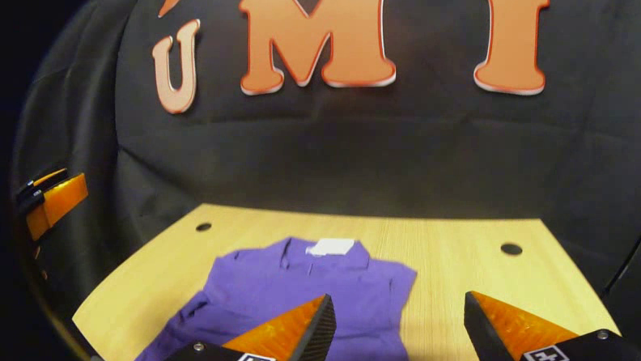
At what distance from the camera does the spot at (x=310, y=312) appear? Its depth is about 127 mm.
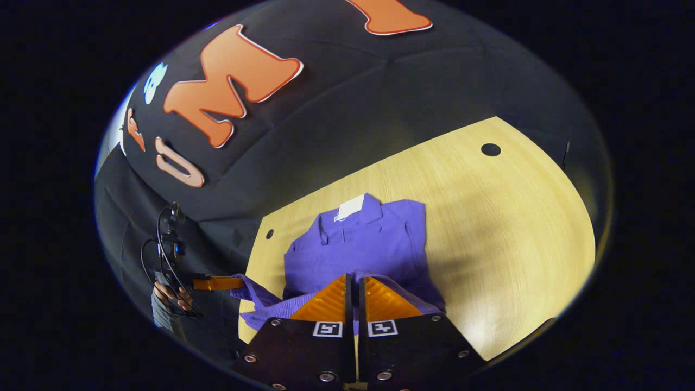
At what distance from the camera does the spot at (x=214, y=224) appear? Its depth is about 810 mm.
